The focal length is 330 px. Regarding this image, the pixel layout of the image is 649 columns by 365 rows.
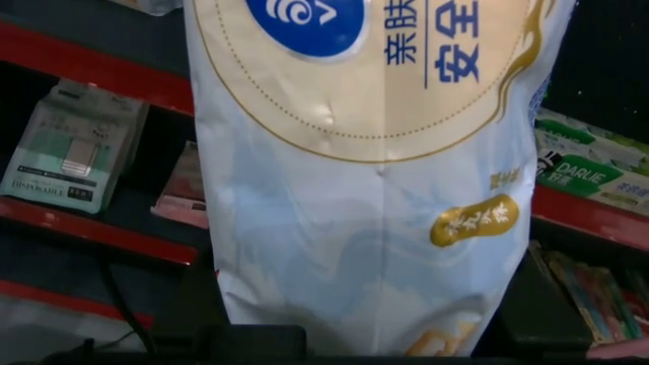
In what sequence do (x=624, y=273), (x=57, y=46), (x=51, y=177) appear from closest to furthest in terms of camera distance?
(x=57, y=46) < (x=51, y=177) < (x=624, y=273)

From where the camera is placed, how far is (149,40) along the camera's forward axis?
397 millimetres

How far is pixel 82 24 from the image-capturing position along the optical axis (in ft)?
1.263

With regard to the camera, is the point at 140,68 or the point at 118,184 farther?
the point at 118,184

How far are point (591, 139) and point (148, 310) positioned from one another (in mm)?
1064

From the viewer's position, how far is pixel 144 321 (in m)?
0.915

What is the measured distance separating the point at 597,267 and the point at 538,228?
0.215m

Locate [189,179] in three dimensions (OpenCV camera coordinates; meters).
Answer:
(-0.303, -0.008, 0.744)

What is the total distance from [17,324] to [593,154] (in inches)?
54.53

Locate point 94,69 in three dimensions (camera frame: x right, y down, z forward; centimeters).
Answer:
(-26.1, -12.9, 37.6)

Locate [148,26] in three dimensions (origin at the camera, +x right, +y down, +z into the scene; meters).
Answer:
(-0.220, -0.195, 0.413)

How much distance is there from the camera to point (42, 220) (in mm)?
658

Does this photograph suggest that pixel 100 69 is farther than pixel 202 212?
No

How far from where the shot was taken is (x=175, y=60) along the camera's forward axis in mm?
383

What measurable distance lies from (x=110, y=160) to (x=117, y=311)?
0.499 metres

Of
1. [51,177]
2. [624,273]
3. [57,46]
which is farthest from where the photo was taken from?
[624,273]

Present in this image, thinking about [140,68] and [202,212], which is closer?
[140,68]

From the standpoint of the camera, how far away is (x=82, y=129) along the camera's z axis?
679 mm

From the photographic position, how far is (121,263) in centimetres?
99.1

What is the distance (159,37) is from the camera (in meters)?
0.404

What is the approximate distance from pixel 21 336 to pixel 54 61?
975 mm

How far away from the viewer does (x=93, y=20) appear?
0.394m

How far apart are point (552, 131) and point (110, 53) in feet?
1.726
